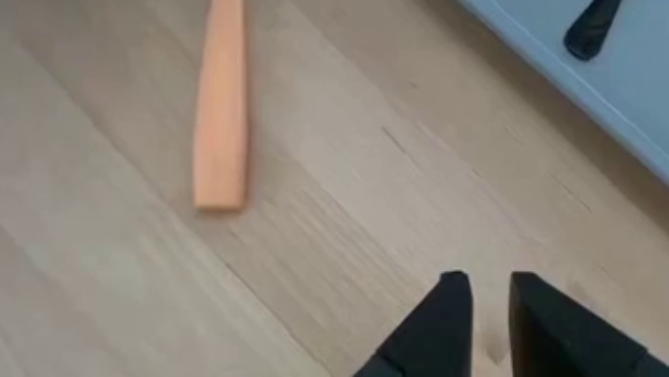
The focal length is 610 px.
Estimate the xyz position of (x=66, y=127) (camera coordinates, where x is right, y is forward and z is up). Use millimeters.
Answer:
(-100, 253, 23)

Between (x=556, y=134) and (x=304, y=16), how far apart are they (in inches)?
4.81

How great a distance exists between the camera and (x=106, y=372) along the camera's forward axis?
0.22 meters

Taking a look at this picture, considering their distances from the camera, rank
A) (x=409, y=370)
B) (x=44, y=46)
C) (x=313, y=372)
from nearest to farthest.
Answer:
(x=409, y=370)
(x=313, y=372)
(x=44, y=46)

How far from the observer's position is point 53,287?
0.23 metres

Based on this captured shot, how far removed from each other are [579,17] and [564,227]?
10.3cm

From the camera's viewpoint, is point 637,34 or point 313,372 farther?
point 637,34

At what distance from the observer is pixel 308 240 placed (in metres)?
0.24

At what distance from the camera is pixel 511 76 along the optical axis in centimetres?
26.6

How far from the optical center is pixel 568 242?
9.51 inches

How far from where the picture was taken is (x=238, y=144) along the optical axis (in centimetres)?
24.7

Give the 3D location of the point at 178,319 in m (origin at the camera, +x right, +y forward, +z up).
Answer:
(-0.054, 0.230, -0.047)

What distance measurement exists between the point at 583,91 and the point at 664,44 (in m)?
0.07

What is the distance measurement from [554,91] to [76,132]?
7.79 inches

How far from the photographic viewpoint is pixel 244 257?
0.24 metres

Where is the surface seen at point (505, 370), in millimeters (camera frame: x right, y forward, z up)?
(66, 225, -70)

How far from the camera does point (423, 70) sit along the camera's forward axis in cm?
26.6

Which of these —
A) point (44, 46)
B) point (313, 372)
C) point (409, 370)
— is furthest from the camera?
point (44, 46)

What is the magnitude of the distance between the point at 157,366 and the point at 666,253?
8.07 inches

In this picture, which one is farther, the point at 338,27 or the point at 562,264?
the point at 338,27

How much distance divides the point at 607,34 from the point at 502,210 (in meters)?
0.10

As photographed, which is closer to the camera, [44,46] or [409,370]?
[409,370]

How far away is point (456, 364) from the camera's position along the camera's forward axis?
0.07 meters
